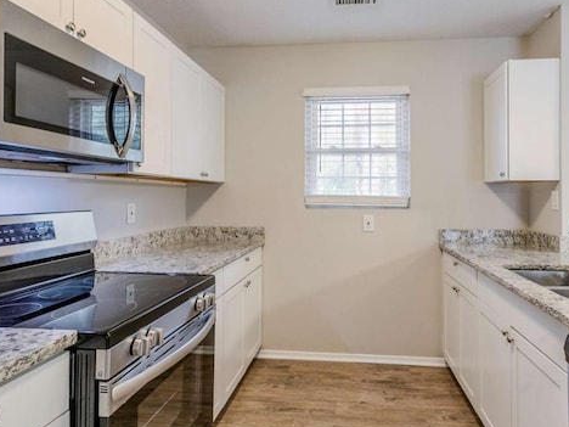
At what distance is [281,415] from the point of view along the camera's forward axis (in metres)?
2.20

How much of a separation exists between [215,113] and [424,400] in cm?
242

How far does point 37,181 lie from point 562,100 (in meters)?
2.90

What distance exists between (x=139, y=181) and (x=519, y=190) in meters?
2.68

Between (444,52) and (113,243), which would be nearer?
(113,243)

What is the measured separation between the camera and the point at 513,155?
2.20 meters

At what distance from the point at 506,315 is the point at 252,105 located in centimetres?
225

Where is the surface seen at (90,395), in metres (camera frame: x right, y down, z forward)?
(-0.50, 0.47, 1.02)

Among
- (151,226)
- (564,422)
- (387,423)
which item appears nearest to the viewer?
(564,422)

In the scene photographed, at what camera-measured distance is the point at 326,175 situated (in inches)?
113

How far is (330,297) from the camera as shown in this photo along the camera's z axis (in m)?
2.87

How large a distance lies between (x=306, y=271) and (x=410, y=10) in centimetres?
198

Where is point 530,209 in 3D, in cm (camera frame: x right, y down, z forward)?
(182, -3, 256)

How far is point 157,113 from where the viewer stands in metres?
1.95

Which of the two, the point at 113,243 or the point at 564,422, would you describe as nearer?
the point at 564,422

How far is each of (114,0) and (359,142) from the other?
1837mm

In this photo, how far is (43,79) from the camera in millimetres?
1185

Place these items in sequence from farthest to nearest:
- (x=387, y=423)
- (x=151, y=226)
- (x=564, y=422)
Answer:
1. (x=151, y=226)
2. (x=387, y=423)
3. (x=564, y=422)

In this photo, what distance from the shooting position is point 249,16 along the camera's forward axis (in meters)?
2.40

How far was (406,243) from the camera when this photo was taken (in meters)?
2.75

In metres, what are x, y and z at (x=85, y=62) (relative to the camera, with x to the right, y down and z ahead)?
(-0.71, -0.54, 1.35)

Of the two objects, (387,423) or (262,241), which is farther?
(262,241)

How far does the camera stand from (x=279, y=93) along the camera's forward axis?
2.87 m
